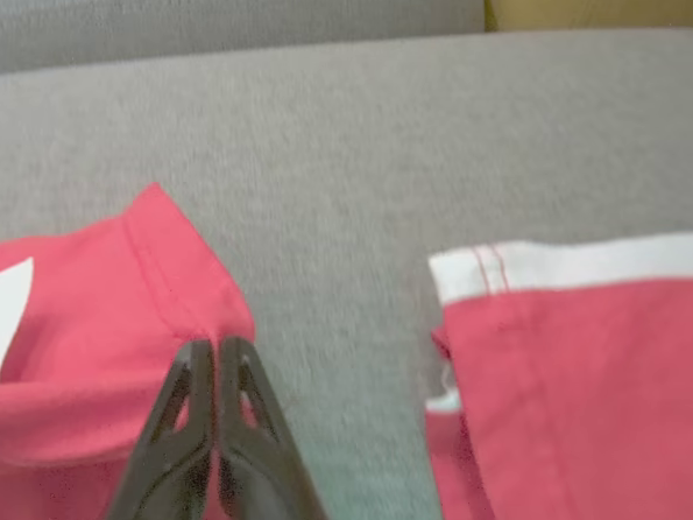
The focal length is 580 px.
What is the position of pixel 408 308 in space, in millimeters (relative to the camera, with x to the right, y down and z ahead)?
(18, 15, 186)

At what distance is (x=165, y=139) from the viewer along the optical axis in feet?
0.764

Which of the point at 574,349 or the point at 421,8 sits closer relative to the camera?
the point at 574,349

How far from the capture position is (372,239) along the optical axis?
7.99 inches

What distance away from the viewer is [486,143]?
0.247 m

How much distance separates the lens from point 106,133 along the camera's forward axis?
23.4cm

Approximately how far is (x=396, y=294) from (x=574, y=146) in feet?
0.356

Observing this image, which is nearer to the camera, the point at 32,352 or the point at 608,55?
the point at 32,352

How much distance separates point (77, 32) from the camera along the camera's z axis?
0.378 meters

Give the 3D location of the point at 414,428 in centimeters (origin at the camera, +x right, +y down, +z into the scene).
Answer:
(1.8, 4.6, 16.1)

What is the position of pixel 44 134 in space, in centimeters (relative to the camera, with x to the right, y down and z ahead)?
(-12.8, -5.5, 23.1)

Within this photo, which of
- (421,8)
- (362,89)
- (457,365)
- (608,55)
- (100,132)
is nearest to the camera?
(457,365)

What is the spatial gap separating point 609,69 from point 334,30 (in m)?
0.188

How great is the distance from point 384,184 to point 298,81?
0.083m

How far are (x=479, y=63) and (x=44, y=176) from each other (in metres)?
0.205

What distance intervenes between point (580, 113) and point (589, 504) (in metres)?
0.181

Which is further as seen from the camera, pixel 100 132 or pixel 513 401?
pixel 100 132

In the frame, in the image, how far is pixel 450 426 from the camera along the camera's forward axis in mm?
150

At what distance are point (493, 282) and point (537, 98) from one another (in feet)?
0.479

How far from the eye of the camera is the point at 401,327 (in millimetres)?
181

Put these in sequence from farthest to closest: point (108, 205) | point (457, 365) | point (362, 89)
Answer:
point (362, 89)
point (108, 205)
point (457, 365)

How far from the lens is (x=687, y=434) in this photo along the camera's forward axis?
139mm

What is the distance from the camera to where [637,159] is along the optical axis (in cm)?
24.9
